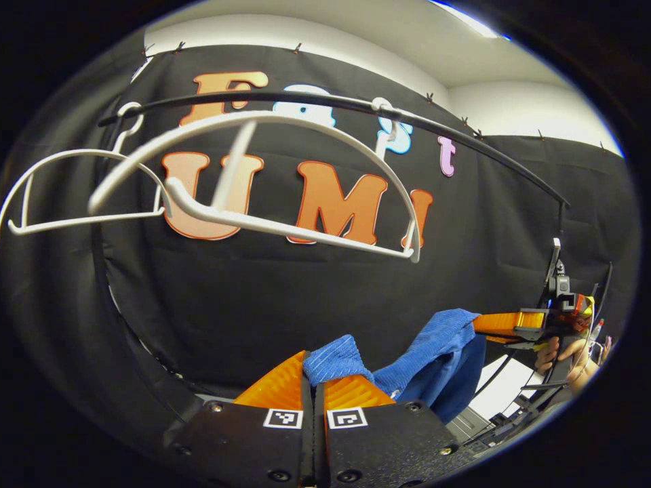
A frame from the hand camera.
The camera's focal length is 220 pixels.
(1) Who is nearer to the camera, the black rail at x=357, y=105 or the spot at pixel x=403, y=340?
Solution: The black rail at x=357, y=105.
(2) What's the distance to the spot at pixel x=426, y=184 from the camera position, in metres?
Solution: Approximately 0.847 m.
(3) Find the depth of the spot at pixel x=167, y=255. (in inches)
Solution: Approximately 23.6 in.
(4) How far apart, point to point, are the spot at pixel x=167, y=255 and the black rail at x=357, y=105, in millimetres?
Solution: Approximately 739 mm.
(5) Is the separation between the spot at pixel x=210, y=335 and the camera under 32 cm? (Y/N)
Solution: N.
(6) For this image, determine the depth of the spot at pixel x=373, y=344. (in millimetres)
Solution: Approximately 1032 mm.
